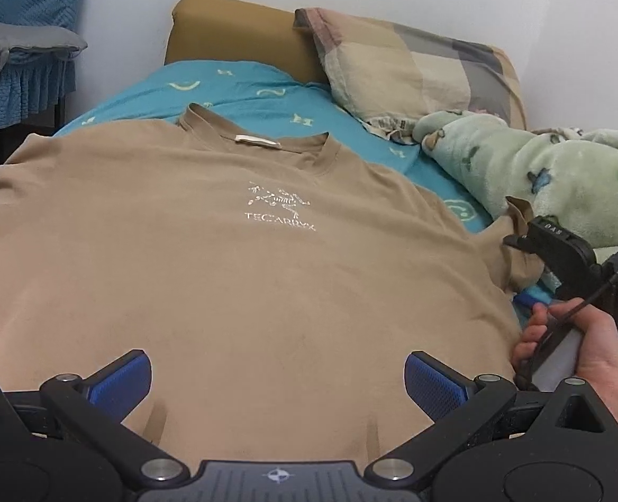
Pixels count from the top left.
Question: The tan T-shirt at pixel (223, 272) or the fluffy green blanket at pixel (583, 193), farther from camera?
Answer: fluffy green blanket

Question: Pixel (75, 403) or the patchwork pillow at pixel (408, 61), farther from camera?
Answer: patchwork pillow at pixel (408, 61)

Question: The turquoise sheet at pixel (149, 92) or pixel (51, 318), farther from camera?
Answer: turquoise sheet at pixel (149, 92)

Question: Pixel (47, 320) or pixel (3, 491), farther from camera?
Answer: pixel (47, 320)

Question: Pixel (122, 296) or pixel (98, 133), farther from camera?
Answer: pixel (98, 133)

